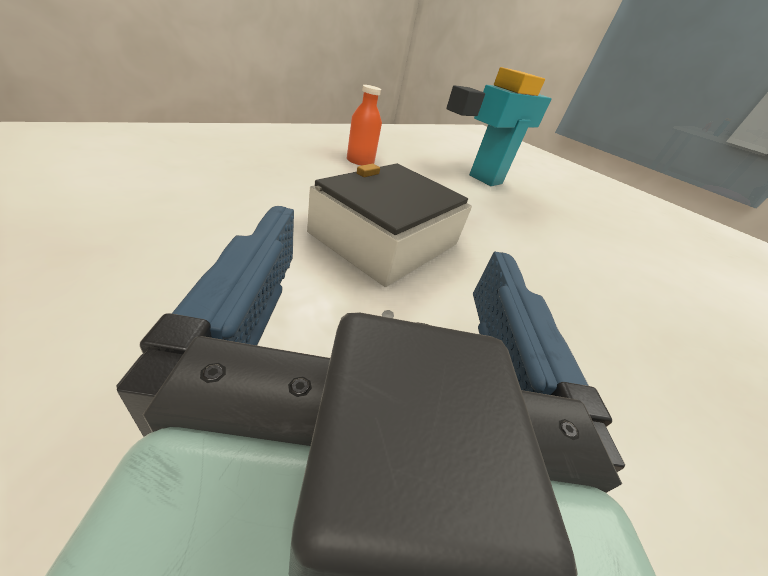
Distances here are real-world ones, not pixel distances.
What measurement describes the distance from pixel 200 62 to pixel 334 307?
129.71 inches

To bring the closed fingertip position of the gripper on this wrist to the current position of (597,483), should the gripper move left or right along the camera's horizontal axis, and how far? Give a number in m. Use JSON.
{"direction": "right", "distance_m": 0.040}

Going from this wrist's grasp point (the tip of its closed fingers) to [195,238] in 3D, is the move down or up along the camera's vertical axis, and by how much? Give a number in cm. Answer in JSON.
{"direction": "up", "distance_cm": 3.6}

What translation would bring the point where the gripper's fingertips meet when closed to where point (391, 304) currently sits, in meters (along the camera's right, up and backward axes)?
(0.004, -0.033, -0.167)

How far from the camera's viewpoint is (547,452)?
67 mm

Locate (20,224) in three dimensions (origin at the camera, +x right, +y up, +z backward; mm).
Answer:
(-344, 60, -302)

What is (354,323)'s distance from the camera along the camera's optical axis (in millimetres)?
54

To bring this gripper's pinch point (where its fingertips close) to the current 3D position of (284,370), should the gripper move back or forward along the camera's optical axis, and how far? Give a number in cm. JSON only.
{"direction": "back", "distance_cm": 8.8}

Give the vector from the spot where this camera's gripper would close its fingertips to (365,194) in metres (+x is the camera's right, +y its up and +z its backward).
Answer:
(-0.024, 0.086, -0.193)

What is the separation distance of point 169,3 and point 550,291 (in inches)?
129.77

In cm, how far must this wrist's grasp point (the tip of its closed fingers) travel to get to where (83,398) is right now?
21.2

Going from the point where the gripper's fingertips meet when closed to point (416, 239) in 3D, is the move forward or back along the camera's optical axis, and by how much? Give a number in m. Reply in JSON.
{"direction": "forward", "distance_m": 0.177}

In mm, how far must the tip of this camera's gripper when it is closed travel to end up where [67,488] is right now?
205

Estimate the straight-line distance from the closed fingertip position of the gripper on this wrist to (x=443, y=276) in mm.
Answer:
234

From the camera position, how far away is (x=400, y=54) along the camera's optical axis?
3.780 m

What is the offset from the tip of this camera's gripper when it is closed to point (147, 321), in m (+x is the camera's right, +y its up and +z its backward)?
(-0.188, -0.043, -0.092)

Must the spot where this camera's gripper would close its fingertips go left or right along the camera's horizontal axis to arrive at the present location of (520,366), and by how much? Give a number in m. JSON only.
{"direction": "right", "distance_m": 0.044}

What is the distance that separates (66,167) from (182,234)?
0.205 metres

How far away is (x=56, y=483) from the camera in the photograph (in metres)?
0.165

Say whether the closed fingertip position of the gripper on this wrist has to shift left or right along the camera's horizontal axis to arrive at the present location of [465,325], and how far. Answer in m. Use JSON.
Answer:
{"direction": "right", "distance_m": 0.079}
